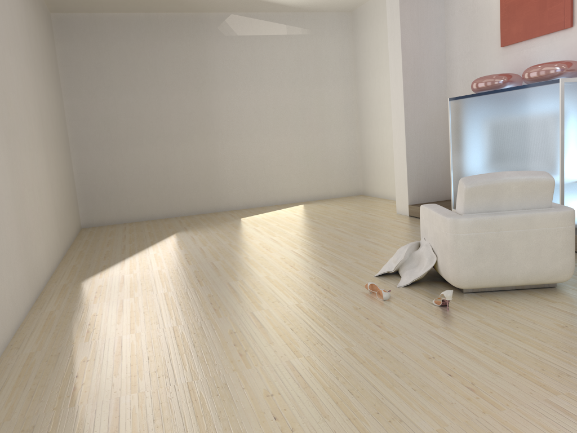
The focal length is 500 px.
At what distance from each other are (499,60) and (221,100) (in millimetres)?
4901

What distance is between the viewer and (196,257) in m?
5.58

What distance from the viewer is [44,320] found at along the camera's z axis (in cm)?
382

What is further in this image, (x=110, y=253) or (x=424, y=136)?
(x=424, y=136)

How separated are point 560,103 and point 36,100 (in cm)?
549

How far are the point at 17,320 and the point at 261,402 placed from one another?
2.32 meters

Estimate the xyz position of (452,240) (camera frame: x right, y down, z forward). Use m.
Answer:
(1.16, 0.17, 3.53)

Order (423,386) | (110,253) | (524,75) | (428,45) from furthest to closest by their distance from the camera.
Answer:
(428,45)
(110,253)
(524,75)
(423,386)

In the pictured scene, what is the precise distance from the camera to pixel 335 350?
9.35 feet

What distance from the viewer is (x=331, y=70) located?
974 centimetres

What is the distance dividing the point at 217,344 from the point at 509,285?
6.84 feet

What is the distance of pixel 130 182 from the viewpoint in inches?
349

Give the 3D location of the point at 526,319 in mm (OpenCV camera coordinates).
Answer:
(1460, 635, 3071)

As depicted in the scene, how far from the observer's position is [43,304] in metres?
4.25

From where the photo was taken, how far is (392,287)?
12.9 feet

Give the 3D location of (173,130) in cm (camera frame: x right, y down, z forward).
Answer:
(-207, -154, 897)

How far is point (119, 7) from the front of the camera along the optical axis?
8.17m

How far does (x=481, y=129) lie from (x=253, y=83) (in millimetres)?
4927

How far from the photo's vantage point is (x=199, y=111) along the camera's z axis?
357 inches

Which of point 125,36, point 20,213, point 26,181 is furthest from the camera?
point 125,36

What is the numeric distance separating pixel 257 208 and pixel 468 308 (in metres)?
6.35

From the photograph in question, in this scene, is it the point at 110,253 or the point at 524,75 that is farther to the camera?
the point at 110,253

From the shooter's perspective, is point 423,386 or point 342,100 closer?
point 423,386
